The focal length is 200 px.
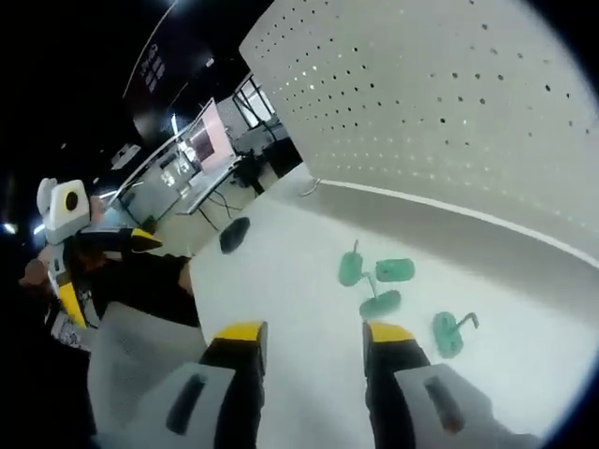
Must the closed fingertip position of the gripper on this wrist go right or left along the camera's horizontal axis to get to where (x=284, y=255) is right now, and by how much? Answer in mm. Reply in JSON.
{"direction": "left", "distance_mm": 55}

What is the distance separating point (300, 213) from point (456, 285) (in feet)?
0.99

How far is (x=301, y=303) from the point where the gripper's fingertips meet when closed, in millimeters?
116

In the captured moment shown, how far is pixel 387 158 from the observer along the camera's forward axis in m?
0.26

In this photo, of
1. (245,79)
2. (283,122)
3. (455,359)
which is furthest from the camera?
(245,79)

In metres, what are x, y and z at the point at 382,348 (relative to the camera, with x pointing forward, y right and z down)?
(0.077, 0.033, 0.056)

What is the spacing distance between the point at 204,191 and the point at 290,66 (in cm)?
45.8

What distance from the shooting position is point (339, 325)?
19.2cm

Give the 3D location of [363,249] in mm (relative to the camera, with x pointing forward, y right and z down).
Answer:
(255, 68, 26)

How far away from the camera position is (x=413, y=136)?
198mm

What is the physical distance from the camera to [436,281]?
0.17 metres

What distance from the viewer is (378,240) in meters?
0.25

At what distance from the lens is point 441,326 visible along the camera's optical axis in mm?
138

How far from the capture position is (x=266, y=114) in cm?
505.1

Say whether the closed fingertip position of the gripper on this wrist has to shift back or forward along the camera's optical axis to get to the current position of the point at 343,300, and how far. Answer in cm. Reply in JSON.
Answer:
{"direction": "forward", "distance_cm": 8.5}

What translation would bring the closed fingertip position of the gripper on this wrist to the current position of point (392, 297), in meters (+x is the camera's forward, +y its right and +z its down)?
(0.060, 0.073, 0.016)

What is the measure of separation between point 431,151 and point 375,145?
0.09 metres

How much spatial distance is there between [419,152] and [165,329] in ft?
1.49

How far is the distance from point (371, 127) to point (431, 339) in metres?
0.26

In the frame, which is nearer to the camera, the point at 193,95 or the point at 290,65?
the point at 290,65

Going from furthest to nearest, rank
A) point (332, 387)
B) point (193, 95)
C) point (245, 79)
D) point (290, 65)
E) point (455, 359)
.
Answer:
point (245, 79) → point (193, 95) → point (290, 65) → point (332, 387) → point (455, 359)

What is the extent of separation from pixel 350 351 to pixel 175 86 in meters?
4.63

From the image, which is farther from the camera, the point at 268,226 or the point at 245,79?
the point at 245,79

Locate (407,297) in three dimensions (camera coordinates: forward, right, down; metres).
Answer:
(0.179, 0.099, 0.070)

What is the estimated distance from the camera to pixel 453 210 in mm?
222

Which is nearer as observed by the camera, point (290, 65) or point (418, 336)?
point (418, 336)

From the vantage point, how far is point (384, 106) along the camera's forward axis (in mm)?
196
